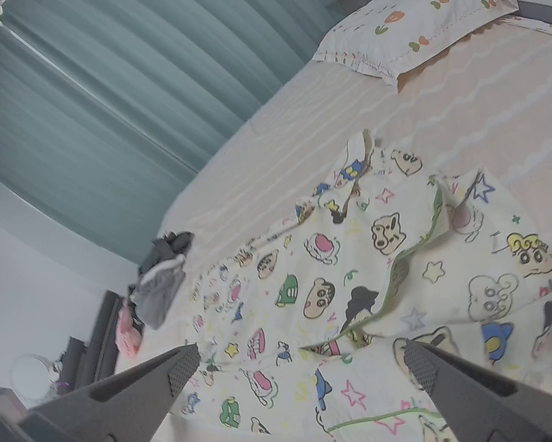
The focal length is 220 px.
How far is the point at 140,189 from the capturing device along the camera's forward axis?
1824mm

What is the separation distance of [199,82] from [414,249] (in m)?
1.64

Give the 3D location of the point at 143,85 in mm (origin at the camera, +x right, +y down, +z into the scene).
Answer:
(-934, -947, 1297)

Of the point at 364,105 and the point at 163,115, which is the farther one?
the point at 163,115

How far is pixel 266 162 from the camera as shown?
0.64m

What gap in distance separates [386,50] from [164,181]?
6.111 ft

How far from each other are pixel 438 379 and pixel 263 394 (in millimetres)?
246

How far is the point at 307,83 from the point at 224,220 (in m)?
0.63

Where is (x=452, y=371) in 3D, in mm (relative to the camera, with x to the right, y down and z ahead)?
(55, 47, 47)

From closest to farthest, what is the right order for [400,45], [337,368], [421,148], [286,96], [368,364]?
[368,364], [337,368], [421,148], [400,45], [286,96]

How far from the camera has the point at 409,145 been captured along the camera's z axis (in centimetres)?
27.5

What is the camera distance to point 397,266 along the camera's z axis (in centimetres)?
20.2

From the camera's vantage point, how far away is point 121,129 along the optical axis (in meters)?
1.47

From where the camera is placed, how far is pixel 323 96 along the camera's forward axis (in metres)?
0.61

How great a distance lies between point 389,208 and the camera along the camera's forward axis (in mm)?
246

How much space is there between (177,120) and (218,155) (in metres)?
0.52

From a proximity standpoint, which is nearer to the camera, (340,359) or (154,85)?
(340,359)

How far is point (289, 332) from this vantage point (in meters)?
0.26

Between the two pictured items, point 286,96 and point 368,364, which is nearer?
point 368,364

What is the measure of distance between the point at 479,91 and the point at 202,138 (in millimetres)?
1674

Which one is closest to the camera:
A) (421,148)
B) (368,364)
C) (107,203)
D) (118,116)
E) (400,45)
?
(368,364)

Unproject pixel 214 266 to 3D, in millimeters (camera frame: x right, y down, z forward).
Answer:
(-150, 107, 520)

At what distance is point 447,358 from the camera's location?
0.05 m
